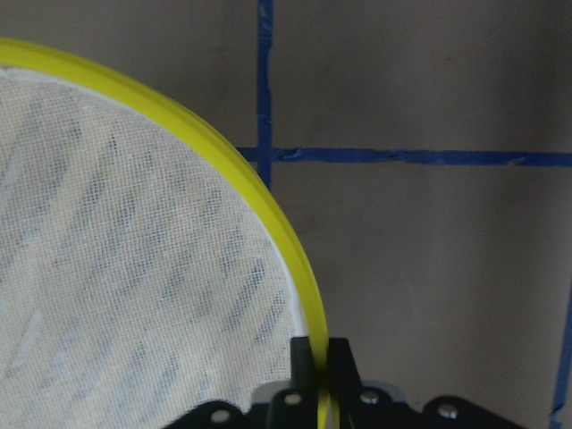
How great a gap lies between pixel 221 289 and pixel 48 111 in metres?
0.09

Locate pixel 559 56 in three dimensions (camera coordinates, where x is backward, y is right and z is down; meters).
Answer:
(-0.275, 0.182, -0.106)

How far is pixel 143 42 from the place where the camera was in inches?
10.59

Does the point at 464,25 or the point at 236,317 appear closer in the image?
the point at 236,317

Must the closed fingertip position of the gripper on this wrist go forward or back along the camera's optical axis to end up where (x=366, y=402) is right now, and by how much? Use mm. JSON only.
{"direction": "back", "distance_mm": 48}

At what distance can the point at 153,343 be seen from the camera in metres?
0.17

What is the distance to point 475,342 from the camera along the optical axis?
30.9 cm

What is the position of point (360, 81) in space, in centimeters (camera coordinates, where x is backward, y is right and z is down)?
(-27.6, 4.9, -8.9)

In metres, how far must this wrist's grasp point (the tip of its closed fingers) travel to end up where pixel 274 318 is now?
0.03

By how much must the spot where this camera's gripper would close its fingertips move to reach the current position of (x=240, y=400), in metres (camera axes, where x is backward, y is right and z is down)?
(-0.015, -0.032, 0.020)

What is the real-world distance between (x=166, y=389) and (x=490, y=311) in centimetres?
23.9

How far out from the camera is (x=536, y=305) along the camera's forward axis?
305 mm

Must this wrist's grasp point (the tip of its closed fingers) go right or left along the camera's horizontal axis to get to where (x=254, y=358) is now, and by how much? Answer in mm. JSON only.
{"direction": "left", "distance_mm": 26}

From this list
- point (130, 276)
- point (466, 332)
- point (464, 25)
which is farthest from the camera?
point (466, 332)

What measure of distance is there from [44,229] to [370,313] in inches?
8.72

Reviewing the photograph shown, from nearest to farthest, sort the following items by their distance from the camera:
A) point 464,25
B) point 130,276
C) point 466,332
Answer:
1. point 130,276
2. point 464,25
3. point 466,332

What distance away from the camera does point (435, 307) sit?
304 mm

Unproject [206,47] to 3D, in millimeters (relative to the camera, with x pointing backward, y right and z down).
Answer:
(-270, -53, -110)

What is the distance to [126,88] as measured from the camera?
0.12 metres

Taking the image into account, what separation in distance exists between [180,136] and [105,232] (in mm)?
62

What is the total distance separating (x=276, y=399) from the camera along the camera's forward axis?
0.375 ft

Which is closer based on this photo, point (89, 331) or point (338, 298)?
point (89, 331)

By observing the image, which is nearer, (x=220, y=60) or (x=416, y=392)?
(x=220, y=60)

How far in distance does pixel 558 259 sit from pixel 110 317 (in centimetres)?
29.9

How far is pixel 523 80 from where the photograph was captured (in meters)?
0.28

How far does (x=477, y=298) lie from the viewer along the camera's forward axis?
0.996ft

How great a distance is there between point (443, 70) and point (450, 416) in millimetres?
235
